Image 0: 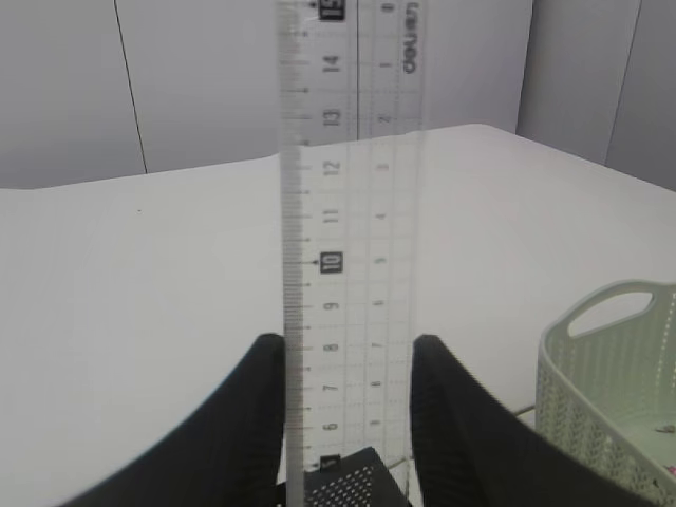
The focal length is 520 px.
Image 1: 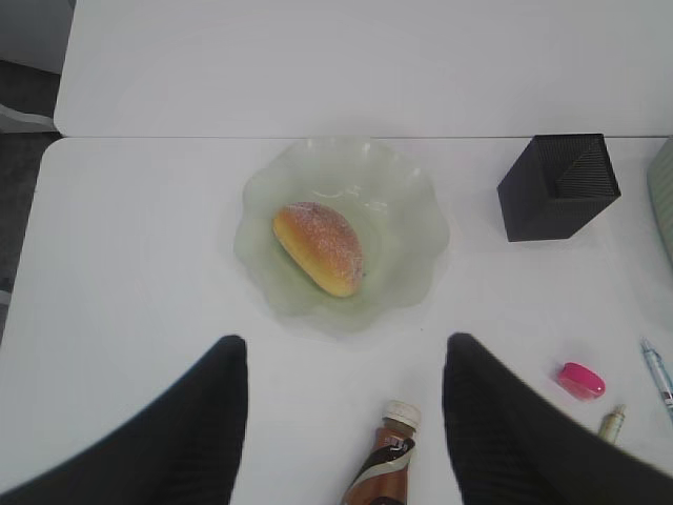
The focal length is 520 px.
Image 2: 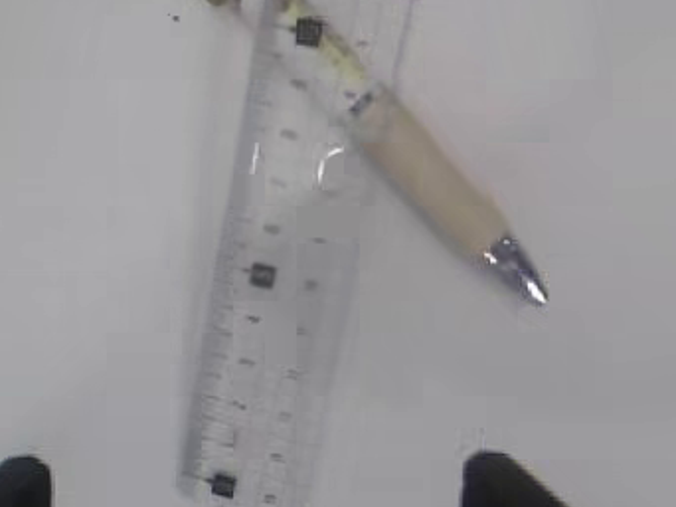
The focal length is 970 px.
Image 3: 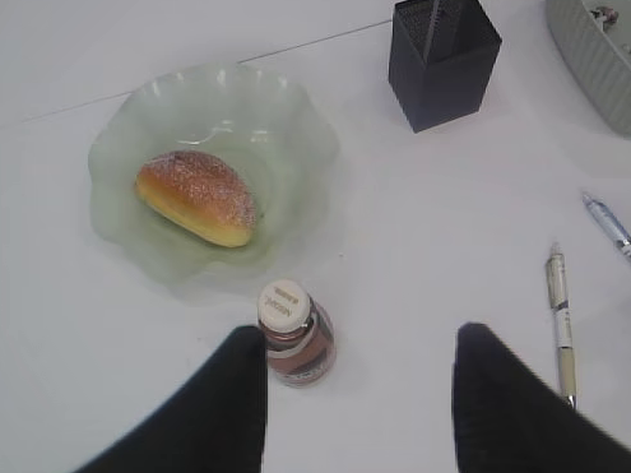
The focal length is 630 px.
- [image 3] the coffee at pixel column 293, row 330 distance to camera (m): 0.396
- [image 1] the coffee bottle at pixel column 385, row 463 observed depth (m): 0.452
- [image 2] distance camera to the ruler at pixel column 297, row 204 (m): 0.206
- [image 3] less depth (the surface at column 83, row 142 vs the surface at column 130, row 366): surface at column 130, row 366
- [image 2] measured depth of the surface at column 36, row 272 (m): 0.212
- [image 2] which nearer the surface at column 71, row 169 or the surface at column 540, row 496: surface at column 540, row 496
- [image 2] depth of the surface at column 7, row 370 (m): 0.215
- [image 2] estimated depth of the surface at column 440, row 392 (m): 0.212
